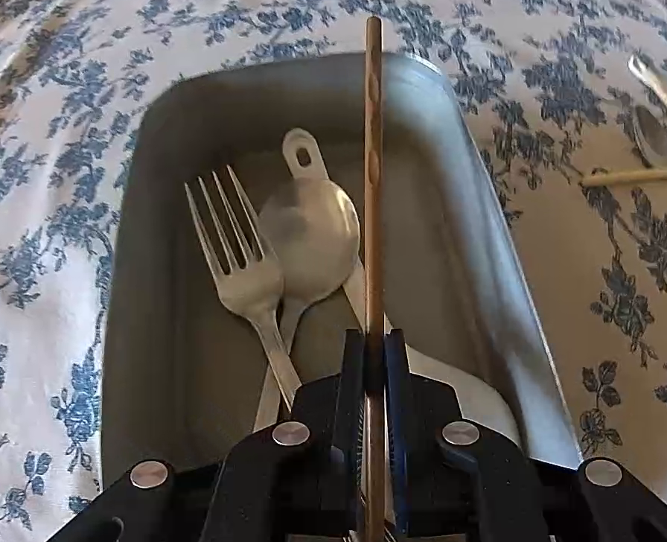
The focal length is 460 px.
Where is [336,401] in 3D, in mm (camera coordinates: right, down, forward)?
(0, 28, 95)

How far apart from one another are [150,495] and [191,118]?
0.154 m

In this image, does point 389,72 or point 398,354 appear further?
point 389,72

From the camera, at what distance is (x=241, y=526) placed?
62mm

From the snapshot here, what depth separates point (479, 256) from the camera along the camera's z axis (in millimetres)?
158

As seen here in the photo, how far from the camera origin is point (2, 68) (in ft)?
0.962

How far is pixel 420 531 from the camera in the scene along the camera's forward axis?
0.230 ft

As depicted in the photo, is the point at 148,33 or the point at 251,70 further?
the point at 148,33

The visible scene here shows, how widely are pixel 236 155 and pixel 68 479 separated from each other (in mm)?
161

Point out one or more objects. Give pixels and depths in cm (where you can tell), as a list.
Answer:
- metal spoon (312, 237): 17.4 cm
- grey metal tray (152, 186): 16.1 cm
- brown wooden chopstick (374, 141)
- metal fork (251, 291): 16.8 cm

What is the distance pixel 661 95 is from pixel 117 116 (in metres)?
0.348

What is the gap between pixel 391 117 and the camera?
0.649 feet

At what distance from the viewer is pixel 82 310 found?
184 millimetres

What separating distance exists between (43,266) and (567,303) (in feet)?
0.802

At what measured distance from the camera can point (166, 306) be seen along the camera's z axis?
165 millimetres

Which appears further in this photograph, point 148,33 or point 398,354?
point 148,33

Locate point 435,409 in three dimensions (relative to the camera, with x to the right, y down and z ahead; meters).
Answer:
(0.021, 0.029, 0.091)

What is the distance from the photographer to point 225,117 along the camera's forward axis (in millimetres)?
188
